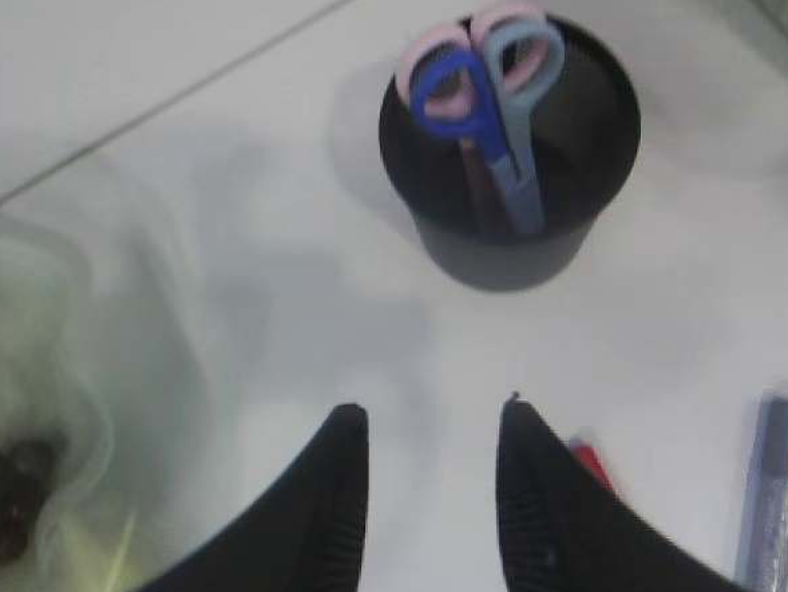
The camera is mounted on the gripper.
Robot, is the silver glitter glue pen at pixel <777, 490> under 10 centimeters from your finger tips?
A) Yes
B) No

B)

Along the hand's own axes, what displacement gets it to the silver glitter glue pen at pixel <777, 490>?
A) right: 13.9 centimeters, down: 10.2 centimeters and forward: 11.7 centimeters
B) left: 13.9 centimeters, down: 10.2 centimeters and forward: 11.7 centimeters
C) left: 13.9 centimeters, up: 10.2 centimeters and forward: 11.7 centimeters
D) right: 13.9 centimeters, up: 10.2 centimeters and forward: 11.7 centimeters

A)

